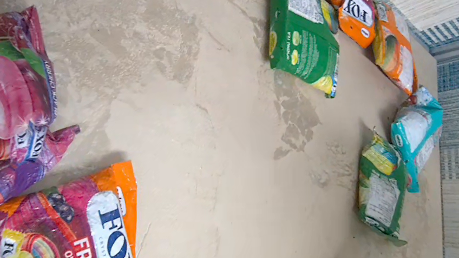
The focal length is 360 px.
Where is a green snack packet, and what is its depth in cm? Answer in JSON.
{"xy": [382, 167], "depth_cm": 56.6}
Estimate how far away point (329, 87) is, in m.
0.516
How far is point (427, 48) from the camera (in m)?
0.861
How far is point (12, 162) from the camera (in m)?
0.231
